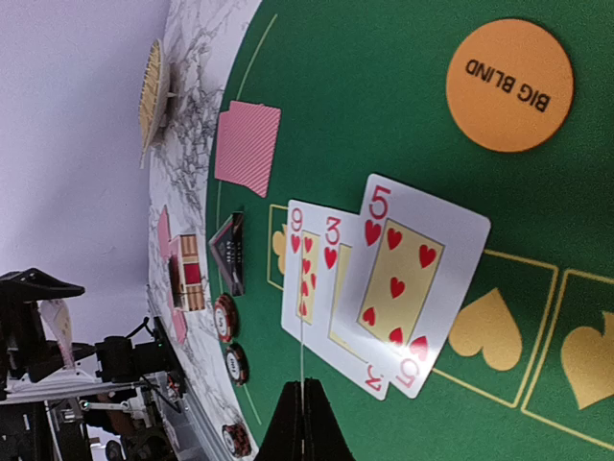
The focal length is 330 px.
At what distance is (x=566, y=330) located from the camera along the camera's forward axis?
0.261 feet

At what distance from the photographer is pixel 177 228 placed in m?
0.447

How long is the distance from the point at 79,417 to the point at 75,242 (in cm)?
67.4

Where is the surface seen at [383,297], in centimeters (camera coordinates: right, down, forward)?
(3.9, 3.2, 14.7)

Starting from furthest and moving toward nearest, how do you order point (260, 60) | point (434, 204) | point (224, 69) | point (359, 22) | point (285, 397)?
point (224, 69) → point (260, 60) → point (359, 22) → point (434, 204) → point (285, 397)

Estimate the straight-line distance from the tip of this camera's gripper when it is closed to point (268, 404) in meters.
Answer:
0.186

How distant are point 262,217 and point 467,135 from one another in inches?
6.32

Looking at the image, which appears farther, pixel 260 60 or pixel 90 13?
pixel 90 13

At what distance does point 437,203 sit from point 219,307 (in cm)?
23.0

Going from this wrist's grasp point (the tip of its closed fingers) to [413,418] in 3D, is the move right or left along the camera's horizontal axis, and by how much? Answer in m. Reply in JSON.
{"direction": "right", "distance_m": 0.053}

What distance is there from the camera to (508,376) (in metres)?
0.096

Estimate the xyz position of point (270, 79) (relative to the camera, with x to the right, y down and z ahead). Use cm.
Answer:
(-2.1, -10.7, 22.1)

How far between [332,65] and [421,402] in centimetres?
17.7

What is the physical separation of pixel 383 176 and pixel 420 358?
83mm

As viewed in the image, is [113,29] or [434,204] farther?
[113,29]

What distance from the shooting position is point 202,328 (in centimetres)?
38.4

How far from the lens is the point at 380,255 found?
0.485 feet

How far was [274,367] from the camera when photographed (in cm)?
23.6

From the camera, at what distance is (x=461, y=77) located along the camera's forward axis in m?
0.104

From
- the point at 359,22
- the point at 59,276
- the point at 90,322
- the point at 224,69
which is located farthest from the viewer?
the point at 90,322

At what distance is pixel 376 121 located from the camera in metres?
0.145

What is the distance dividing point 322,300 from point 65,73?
673 millimetres

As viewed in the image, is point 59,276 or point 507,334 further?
point 59,276

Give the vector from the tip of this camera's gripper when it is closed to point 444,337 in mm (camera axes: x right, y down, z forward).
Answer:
(58, -8, 27)

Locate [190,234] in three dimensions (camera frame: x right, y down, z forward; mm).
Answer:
(-135, 8, 396)

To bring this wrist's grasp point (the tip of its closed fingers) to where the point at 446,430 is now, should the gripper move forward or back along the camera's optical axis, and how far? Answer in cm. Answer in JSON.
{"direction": "forward", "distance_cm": 2.3}

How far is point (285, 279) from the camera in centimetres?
21.5
